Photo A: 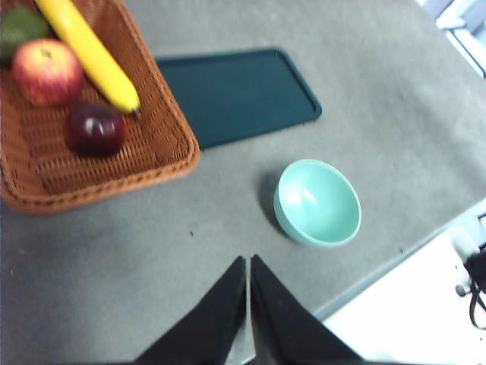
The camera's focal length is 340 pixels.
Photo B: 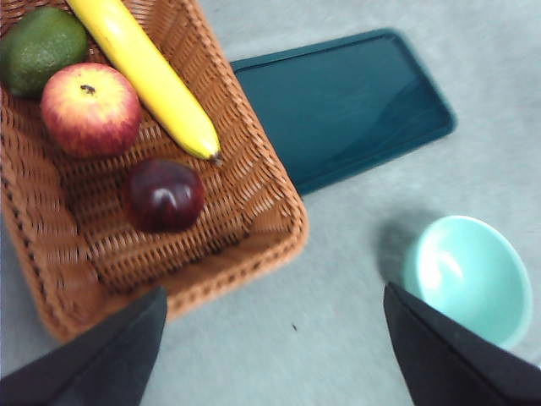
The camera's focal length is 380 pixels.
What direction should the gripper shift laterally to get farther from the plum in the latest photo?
right
